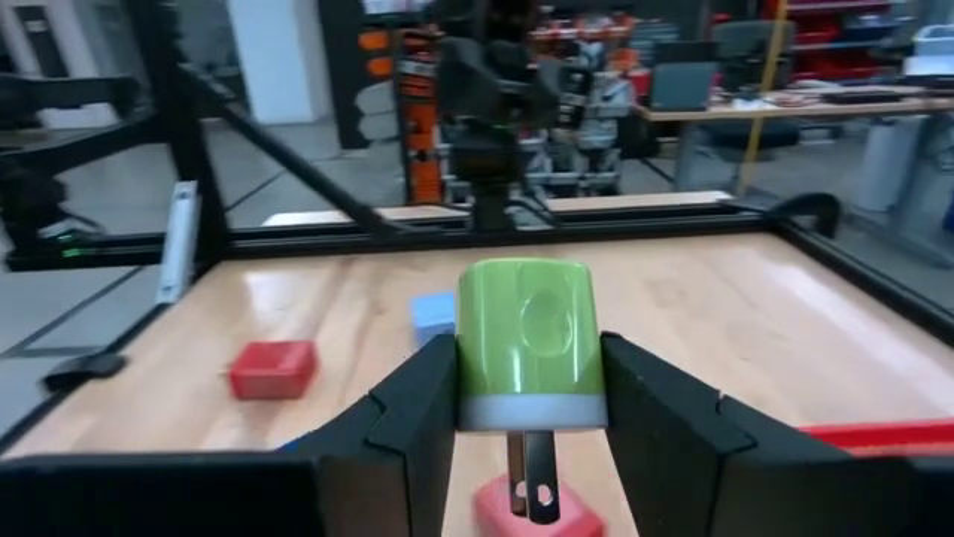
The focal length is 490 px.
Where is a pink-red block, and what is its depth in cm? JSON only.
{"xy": [273, 367], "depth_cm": 37.1}
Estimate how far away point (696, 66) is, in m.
1.98
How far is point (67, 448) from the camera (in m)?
0.34
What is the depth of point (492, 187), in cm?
60.6
